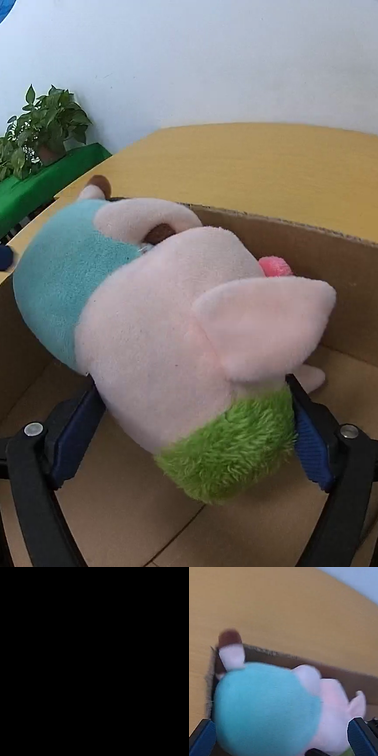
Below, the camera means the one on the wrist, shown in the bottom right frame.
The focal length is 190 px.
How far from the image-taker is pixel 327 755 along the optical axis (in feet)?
0.53

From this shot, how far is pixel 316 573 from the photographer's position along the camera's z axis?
1.918 ft

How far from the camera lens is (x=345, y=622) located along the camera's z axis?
497mm

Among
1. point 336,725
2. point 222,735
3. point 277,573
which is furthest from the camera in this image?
point 277,573

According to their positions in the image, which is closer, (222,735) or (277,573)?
(222,735)

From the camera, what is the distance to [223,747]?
0.14 metres

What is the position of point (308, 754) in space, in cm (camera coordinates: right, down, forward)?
(2.4, 9.0, 16.9)

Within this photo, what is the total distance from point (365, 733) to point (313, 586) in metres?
0.50

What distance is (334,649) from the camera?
15.79 inches

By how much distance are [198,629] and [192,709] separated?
12.2 centimetres

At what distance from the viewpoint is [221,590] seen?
329mm

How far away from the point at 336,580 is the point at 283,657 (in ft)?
1.82

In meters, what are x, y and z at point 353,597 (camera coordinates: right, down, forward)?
(0.256, -0.236, 0.642)

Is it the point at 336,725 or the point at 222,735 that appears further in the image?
the point at 336,725

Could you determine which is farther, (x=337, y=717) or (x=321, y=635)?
(x=321, y=635)

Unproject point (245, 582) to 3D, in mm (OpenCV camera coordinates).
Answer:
(-80, -168, 376)

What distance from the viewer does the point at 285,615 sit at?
37.9 centimetres

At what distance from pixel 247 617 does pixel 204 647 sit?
0.10 meters

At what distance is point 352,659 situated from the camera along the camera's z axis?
42.1 cm

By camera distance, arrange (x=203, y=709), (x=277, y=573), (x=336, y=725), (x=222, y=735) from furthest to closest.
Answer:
(x=277, y=573), (x=203, y=709), (x=336, y=725), (x=222, y=735)

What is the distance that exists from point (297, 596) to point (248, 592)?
133 mm

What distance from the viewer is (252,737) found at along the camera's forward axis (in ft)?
0.46

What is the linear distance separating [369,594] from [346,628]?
0.39 meters
